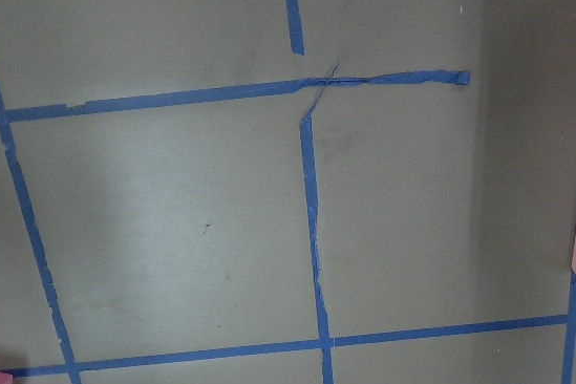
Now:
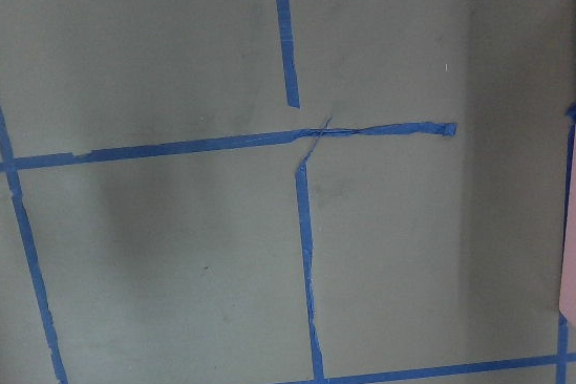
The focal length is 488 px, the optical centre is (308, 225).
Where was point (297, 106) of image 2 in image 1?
[302, 53]
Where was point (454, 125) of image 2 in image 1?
[468, 73]
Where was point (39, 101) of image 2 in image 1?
[29, 48]
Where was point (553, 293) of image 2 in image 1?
[566, 251]
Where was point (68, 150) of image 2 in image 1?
[61, 101]
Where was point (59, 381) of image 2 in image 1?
[61, 340]
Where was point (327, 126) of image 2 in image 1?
[334, 75]
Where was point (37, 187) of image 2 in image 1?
[30, 141]
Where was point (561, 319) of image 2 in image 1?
[574, 278]
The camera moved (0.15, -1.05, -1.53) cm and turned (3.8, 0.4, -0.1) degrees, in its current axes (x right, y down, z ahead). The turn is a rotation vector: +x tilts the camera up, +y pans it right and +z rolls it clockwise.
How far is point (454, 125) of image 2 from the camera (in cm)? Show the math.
Match in image 1: (468, 73)
Lens distortion: small
Corrected for the turn = (468, 73) rotated by (-3.8, -0.4, 0.1) degrees = (462, 108)
Disparity in y = 108 - 125 = -17 px
Pixels from centre = 108 - 225 = -117 px
Depth = (focal length * move down - pixels from centre * move ahead) / disparity = (488 * (-1.05) - (-117) * (-1.53)) / (-17) = (-512.4 - 179.01) / (-17) = -691.41 / (-17) = 40.7 cm
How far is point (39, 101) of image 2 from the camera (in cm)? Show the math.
Match in image 1: (29, 48)
Lens distortion: small
Corrected for the turn = (29, 48) rotated by (-3.8, -0.4, 0.1) degrees = (31, 83)
Disparity in y = 83 - 101 = -18 px
Pixels from centre = 83 - 225 = -142 px
Depth = (focal length * move down - pixels from centre * move ahead) / disparity = (488 * (-1.05) - (-142) * (-1.53)) / (-18) = (-512.4 - 217.26) / (-18) = -729.66 / (-18) = 40.5 cm
